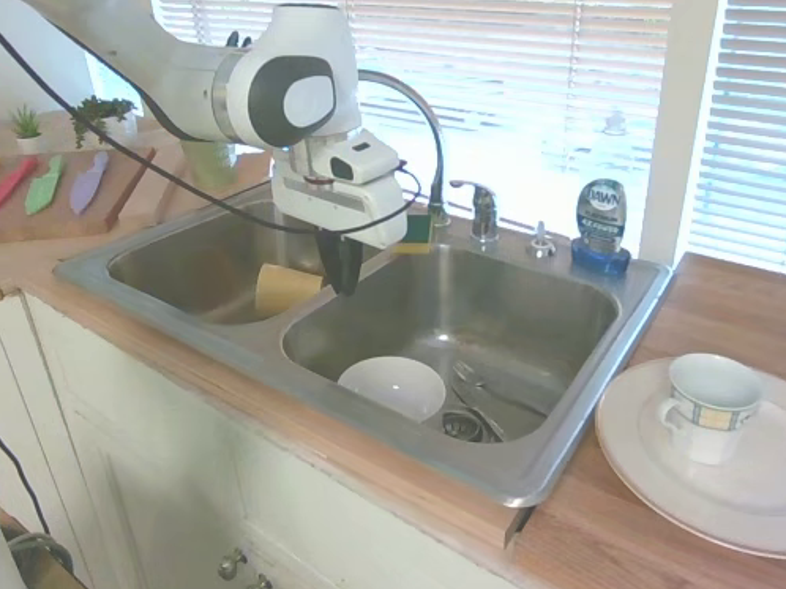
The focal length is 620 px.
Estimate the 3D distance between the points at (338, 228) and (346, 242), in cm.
2.2
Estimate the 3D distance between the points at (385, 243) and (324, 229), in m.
0.111
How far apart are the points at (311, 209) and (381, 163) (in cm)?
13.0
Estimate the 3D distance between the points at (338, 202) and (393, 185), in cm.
7.4
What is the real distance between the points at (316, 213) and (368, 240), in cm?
8.8
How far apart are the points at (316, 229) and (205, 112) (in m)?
0.224
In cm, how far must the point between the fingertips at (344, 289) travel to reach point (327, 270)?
3.4
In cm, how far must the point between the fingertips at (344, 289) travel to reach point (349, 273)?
4.3
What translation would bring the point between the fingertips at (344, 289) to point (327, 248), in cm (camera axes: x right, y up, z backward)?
-1.8, 5.3, 2.8
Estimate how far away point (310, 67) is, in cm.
59.0
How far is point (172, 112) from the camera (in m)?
0.614
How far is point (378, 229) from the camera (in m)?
0.672
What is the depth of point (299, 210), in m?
0.767
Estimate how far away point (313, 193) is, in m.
0.738
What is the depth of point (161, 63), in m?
0.594
